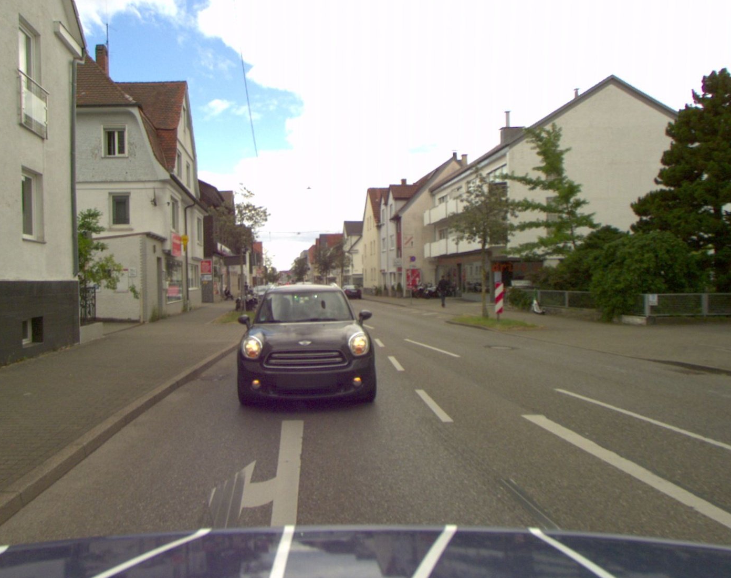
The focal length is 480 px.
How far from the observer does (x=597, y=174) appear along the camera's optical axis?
97.5 feet

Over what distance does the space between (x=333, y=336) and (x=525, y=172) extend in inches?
1011

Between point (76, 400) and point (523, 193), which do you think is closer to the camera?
point (76, 400)

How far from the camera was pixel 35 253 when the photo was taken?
28.6ft

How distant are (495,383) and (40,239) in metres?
9.18

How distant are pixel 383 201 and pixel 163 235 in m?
33.5

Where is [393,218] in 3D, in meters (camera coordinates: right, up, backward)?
(2.10, 6.47, -45.20)

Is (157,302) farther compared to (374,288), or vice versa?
(374,288)

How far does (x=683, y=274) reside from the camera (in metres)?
16.3

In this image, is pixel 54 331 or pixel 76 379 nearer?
pixel 76 379

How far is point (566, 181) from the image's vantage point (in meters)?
24.5

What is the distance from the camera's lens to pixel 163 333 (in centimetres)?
1486

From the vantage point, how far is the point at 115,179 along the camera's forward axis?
1892 centimetres

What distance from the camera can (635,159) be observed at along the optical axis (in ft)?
98.5

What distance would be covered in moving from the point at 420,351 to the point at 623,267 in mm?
8779

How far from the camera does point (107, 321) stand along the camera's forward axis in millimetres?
16822

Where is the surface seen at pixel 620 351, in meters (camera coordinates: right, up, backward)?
(5.67, -1.43, -12.07)

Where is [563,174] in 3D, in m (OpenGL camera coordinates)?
(9.02, 5.40, -24.46)

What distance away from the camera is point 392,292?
48.3m

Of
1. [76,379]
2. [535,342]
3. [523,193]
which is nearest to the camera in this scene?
[76,379]

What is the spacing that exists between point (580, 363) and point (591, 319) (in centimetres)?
849

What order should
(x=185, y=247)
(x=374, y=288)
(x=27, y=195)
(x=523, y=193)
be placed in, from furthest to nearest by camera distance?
(x=374, y=288) > (x=523, y=193) > (x=185, y=247) > (x=27, y=195)

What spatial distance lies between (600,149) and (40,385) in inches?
1208
